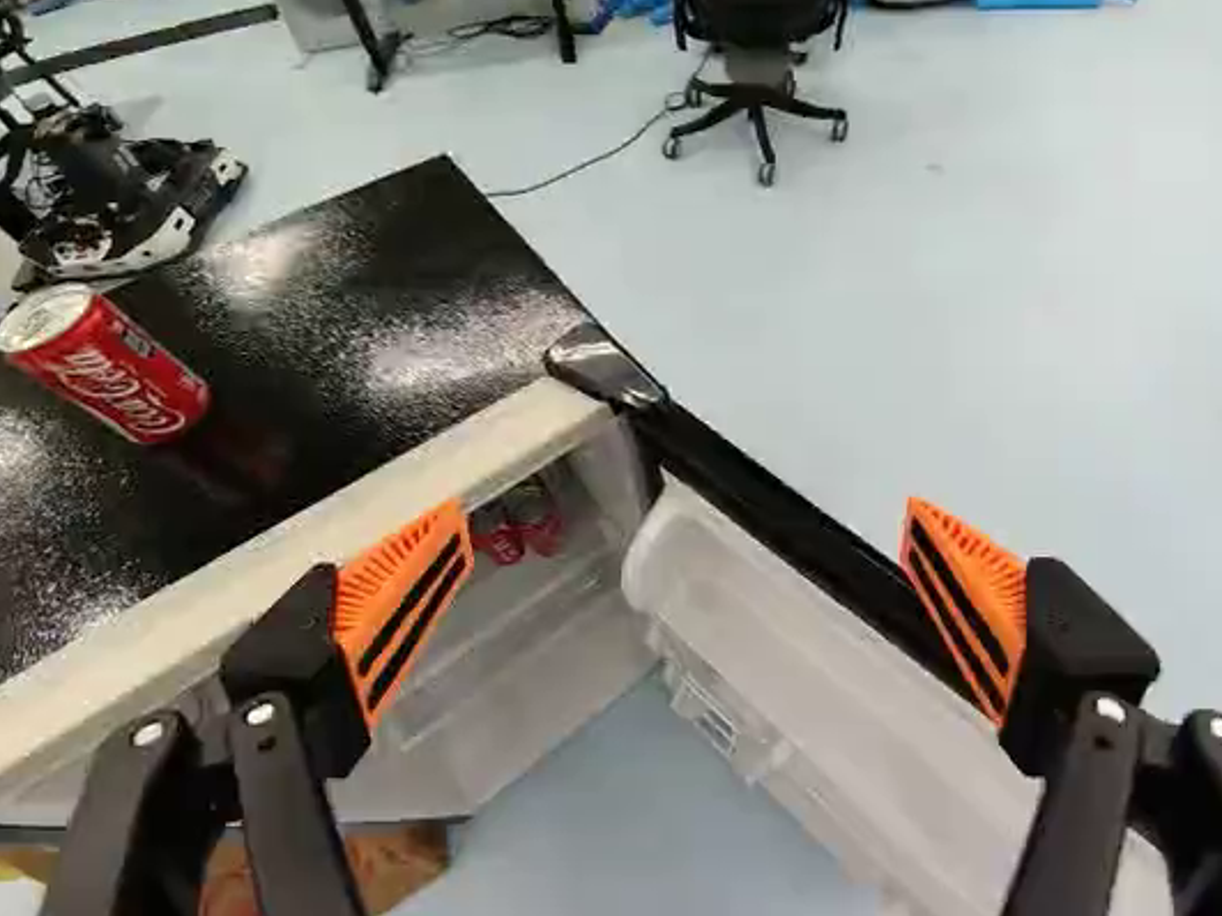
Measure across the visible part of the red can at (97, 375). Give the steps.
Actual size ≈ 6.0 cm
Edges: (77, 405), (136, 322)
Size in pixels = √((136 − 77)² + (405 − 322)²) = 102 px
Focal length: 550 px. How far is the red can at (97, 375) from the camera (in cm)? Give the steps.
Distance = focal length × actual size / size in pixels = 550 × 6.0 / 102 = 32.4 cm
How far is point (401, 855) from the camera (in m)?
0.744
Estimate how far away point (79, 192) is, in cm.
169.4
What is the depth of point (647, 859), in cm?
84.1
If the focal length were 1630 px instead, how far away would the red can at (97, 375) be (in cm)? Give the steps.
Distance = focal length × actual size / size in pixels = 1630 × 6.0 / 102 = 95.9 cm
